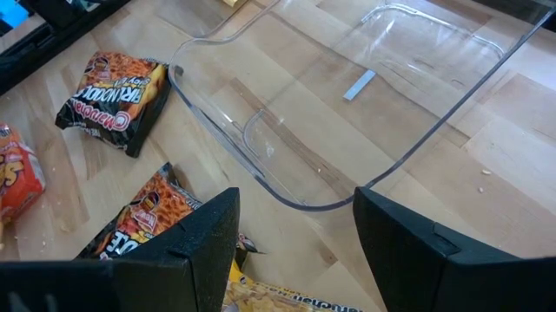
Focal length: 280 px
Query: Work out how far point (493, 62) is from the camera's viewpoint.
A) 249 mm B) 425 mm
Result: A)
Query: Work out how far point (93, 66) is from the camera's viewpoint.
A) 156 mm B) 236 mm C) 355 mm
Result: C)
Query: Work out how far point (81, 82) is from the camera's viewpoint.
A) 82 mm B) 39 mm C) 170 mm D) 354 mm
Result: D)
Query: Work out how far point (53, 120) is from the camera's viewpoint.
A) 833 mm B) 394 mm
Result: B)
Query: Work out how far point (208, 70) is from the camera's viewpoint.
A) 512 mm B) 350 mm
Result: B)
